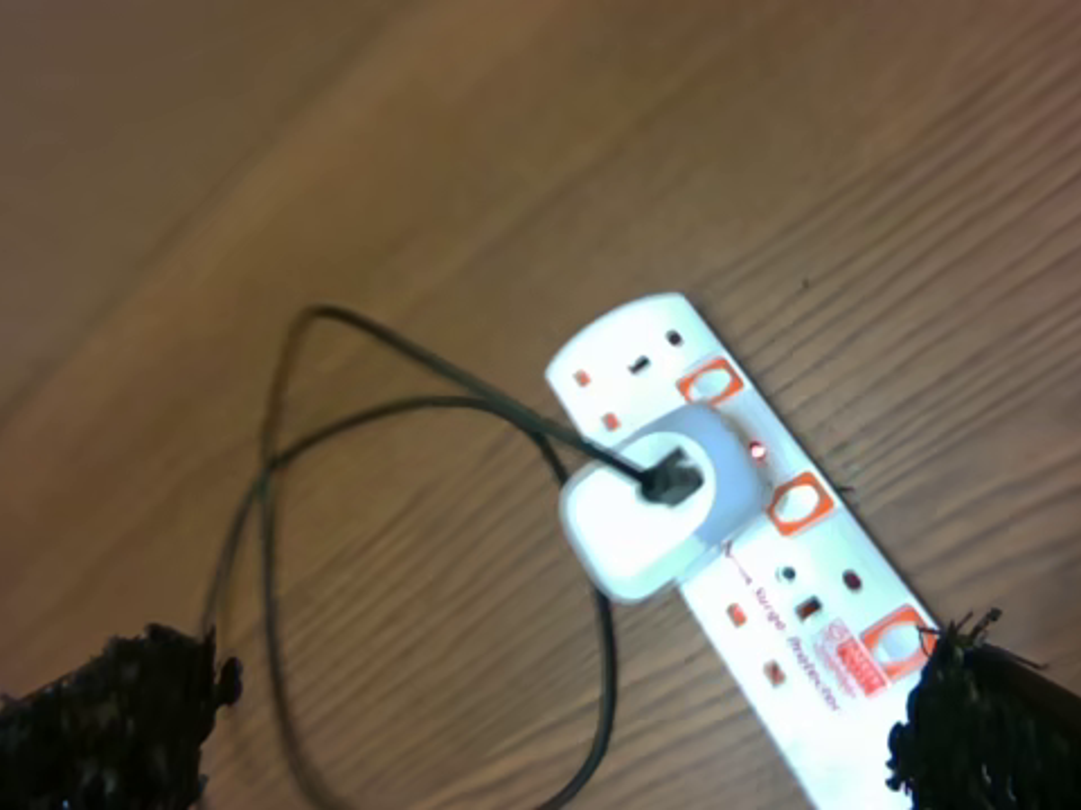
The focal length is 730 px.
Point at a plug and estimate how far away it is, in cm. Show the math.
Location: (654, 527)
Opposite edges: (581, 559), (745, 449)
Apparent size = sqrt((745 - 581)^2 + (559 - 449)^2) = 197 px
Physical size: about 6.8 cm
Depth = focal length * physical size / apparent size = 730 * 6.8 / 197 = 25.2 cm
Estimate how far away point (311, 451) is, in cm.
39.0
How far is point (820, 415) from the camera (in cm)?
28.1
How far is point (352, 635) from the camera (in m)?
0.357
